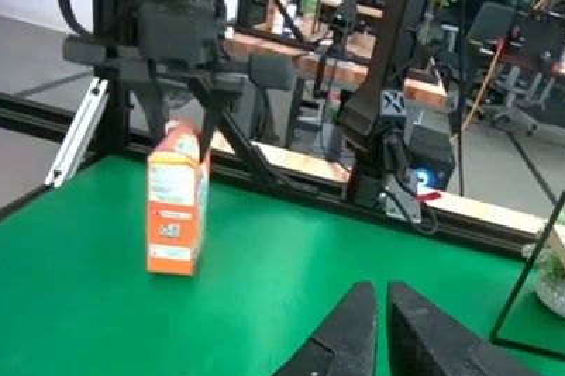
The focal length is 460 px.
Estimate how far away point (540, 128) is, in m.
4.551
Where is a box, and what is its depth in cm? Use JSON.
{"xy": [176, 166], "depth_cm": 39.2}
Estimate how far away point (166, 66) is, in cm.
38.6
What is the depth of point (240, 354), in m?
0.392
